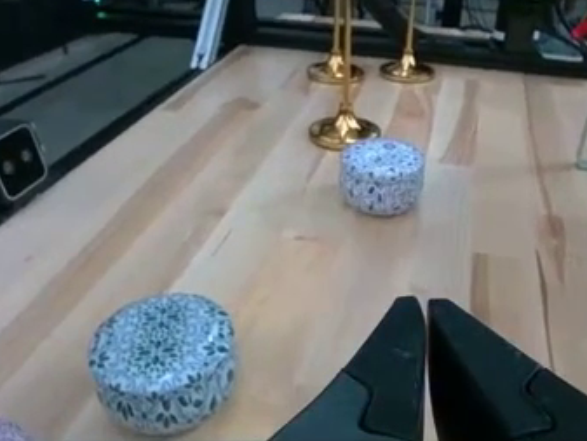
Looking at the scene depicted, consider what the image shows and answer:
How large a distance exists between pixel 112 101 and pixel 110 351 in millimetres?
398

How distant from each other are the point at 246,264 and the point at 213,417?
0.116m

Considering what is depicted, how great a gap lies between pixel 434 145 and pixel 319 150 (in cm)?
10.5

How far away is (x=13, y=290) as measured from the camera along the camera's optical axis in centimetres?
35.2

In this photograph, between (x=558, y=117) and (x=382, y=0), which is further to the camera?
(x=382, y=0)

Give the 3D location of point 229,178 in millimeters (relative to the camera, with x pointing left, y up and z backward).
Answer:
(49, 33, -458)

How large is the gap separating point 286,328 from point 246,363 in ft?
0.104

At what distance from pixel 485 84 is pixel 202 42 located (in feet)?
1.103

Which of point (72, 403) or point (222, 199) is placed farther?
point (222, 199)

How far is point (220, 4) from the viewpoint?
0.704m

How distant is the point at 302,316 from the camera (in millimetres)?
322

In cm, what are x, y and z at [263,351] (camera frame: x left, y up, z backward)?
(1.5, -6.9, -30.2)

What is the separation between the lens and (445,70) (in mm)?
678

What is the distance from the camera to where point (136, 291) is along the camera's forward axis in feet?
1.135

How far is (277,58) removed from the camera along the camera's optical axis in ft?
2.343

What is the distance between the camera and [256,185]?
17.58 inches

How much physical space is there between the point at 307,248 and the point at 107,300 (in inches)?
4.86

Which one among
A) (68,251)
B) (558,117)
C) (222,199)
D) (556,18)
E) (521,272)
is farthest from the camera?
(556,18)

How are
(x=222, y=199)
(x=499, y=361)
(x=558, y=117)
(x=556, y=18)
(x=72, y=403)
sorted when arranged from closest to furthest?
(x=499, y=361), (x=72, y=403), (x=222, y=199), (x=558, y=117), (x=556, y=18)

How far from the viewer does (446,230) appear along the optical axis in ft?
1.273

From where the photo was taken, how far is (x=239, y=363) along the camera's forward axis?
11.60 inches

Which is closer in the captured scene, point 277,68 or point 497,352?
point 497,352

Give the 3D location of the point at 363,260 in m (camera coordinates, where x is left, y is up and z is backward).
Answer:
(-0.046, -0.026, -0.363)
